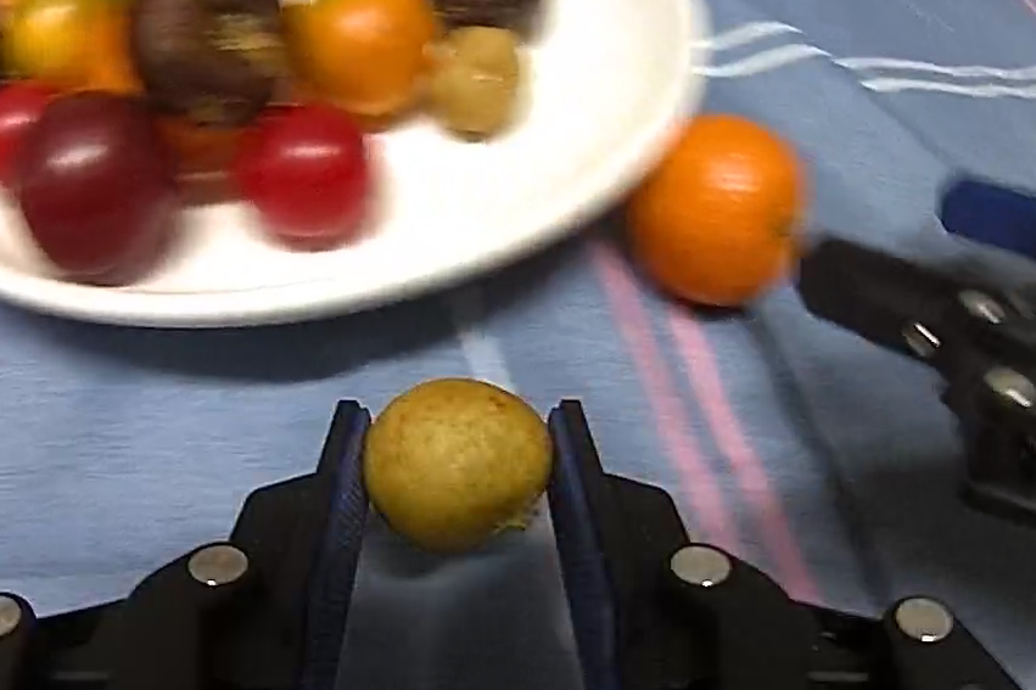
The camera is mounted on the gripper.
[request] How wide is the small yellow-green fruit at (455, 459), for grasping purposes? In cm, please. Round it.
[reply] Roughly 3 centimetres
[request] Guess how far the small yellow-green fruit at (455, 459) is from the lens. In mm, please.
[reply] Roughly 106 millimetres
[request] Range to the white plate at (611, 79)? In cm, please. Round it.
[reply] Roughly 21 centimetres
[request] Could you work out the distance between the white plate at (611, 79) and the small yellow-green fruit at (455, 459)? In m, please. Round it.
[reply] Roughly 0.13 metres
